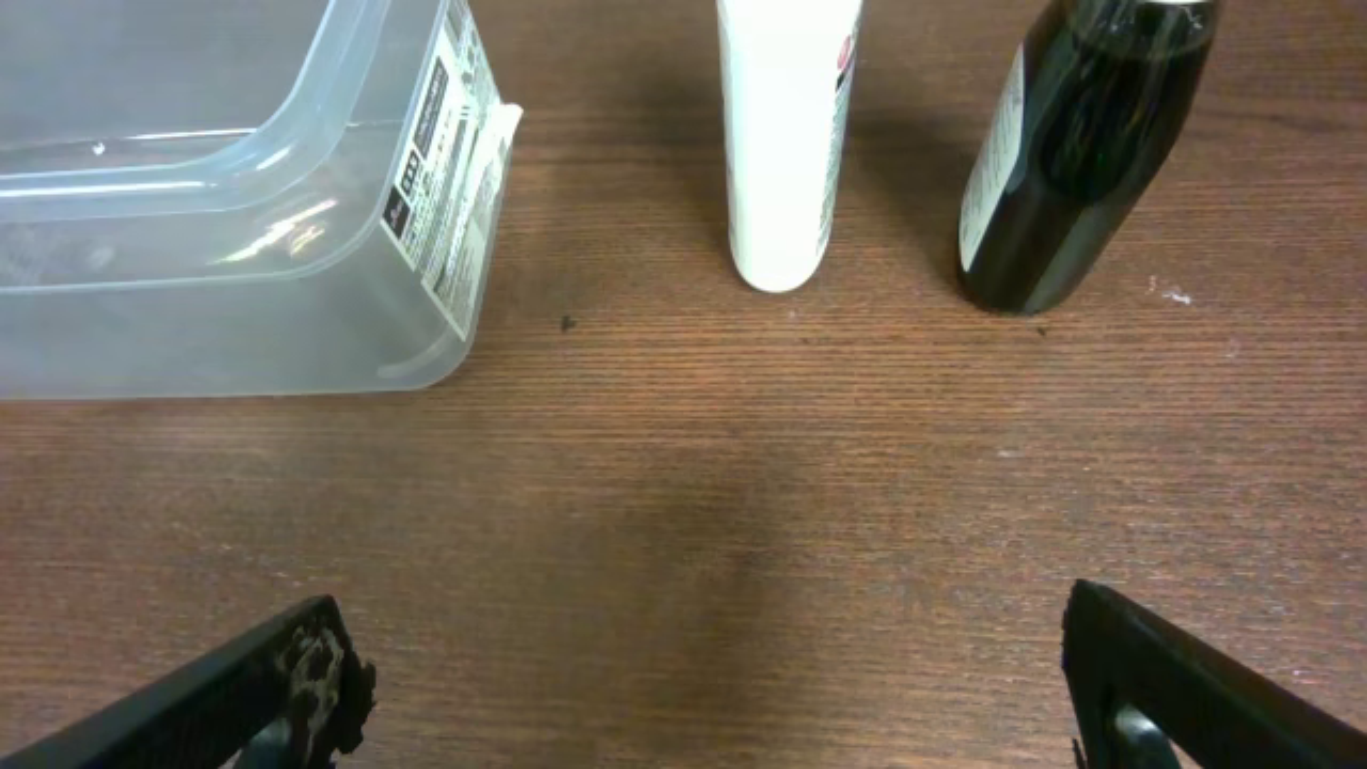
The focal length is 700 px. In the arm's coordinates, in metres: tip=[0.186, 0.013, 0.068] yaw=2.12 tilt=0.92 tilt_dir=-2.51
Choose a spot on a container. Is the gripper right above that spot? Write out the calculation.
Container: at (259, 142)
Where the gripper would land: (711, 683)
Gap right in the picture ≈ -0.071 m
Gap up in the picture ≈ 0.079 m
Picture right, in the arm's axes = (cos(yaw), sin(yaw)) = (cos(2.12), sin(2.12)) = (-0.522, 0.853)
Picture up, in the arm's axes = (-sin(yaw), cos(yaw)) = (-0.853, -0.522)
Move = gap right * picture right + gap up * picture up = -0.071 * (-0.522, 0.853) + 0.079 * (-0.853, -0.522) = (-0.030, -0.102) m
Target = tip + move = (0.186, 0.013) + (-0.030, -0.102) = (0.156, -0.089) m
Distance to move = sqrt((-0.030)^2 + (-0.102)^2) = 0.106 m
Lined up (within 0.02 m)? 0.106 >= 0.02, so no
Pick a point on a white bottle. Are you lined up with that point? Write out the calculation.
White bottle: at (791, 39)
Where the gripper would land: (711, 683)
Gap right in the picture ≈ 0.023 m
Gap up in the picture ≈ 0.106 m
Picture right, in the arm's axes = (cos(yaw), sin(yaw)) = (cos(2.12), sin(2.12)) = (-0.522, 0.853)
Picture up, in the arm's axes = (-sin(yaw), cos(yaw)) = (-0.853, -0.522)
Move = gap right * picture right + gap up * picture up = 0.023 * (-0.522, 0.853) + 0.106 * (-0.853, -0.522) = (-0.102, -0.036) m
Target = tip + move = (0.186, 0.013) + (-0.102, -0.036) = (0.084, -0.023) m
Distance to move = sqrt((-0.102)^2 + (-0.036)^2) = 0.108 m
Lined up (within 0.02 m)? 0.108 >= 0.02, so no
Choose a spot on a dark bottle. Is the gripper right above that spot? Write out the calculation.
Dark bottle: at (1107, 65)
Where the gripper would land: (711, 683)
Gap right in the picture ≈ 0.082 m
Gap up in the picture ≈ 0.102 m
Picture right, in the arm's axes = (cos(yaw), sin(yaw)) = (cos(2.12), sin(2.12)) = (-0.522, 0.853)
Picture up, in the arm's axes = (-sin(yaw), cos(yaw)) = (-0.853, -0.522)
Move = gap right * picture right + gap up * picture up = 0.082 * (-0.522, 0.853) + 0.102 * (-0.853, -0.522) = (-0.130, 0.017) m
Target = tip + move = (0.186, 0.013) + (-0.130, 0.017) = (0.056, 0.030) m
Distance to move = sqrt((-0.130)^2 + 0.017^2) = 0.131 m
Lined up (within 0.02 m)? 0.131 >= 0.02, so no
